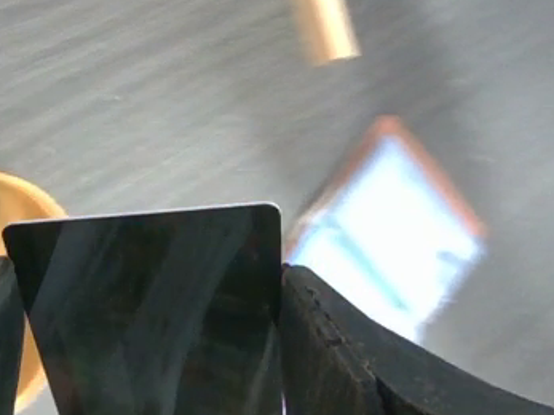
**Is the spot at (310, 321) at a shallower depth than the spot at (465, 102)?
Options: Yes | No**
Yes

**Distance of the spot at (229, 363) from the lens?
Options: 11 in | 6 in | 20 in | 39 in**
6 in

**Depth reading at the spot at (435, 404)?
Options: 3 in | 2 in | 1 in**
3 in

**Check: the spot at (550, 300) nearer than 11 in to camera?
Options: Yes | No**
No

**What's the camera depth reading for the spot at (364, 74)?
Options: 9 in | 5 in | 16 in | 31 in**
16 in

